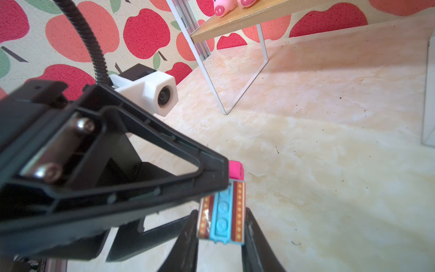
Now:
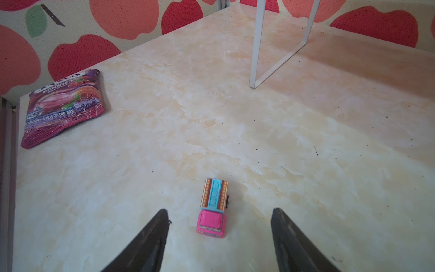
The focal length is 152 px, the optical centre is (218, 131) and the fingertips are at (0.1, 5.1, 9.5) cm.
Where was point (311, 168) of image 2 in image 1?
[273, 166]
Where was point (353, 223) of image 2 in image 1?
[310, 205]
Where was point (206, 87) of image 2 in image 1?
[191, 127]
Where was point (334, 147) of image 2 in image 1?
[292, 141]
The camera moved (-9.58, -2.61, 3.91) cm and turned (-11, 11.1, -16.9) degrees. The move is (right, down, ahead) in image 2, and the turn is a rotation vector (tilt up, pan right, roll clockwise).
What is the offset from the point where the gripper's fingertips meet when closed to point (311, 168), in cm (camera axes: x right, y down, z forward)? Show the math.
In image 1: (273, 166)
Lens distortion: small
Corrected for the turn = (273, 166) rotated by (11, -11.1, 16.9) degrees = (233, 145)
Disparity in x = 233 - 311 = -78 px
Pixels from centre = 233 - 218 = 15 px
Depth = (focal length · move right - pixels from centre · move ahead) / disparity = (152 · (-9.58) - 15 · 3.91) / (-78) = (-1456.16 - 58.65) / (-78) = -1514.81 / (-78) = 19.4 cm
Right of the camera ≈ 11.8 cm
Down from the camera ≈ 4.4 cm
Offset = (right, down, depth) - fingertips = (11.8, 4.4, 19.4) - (0.1, 5.1, 9.5) = (11.7, -0.7, 9.9) cm
Is that point where the fingertips would close? no
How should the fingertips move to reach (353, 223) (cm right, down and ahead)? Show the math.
In image 1: (310, 205)
Lens distortion: small
Corrected for the turn = (310, 205) rotated by (11, -11.1, 16.9) degrees = (252, 184)
Disparity in x = 252 - 353 = -101 px
Pixels from centre = 252 - 218 = 34 px
Depth = (focal length · move right - pixels from centre · move ahead) / disparity = (152 · (-9.58) - 34 · 3.91) / (-101) = (-1456.16 - 132.94) / (-101) = -1589.1 / (-101) = 15.7 cm
Right of the camera ≈ 14.0 cm
Down from the camera ≈ 8.9 cm
Offset = (right, down, depth) - fingertips = (14.0, 8.9, 15.7) - (0.1, 5.1, 9.5) = (13.9, 3.8, 6.2) cm
Is that point where the fingertips would close? no
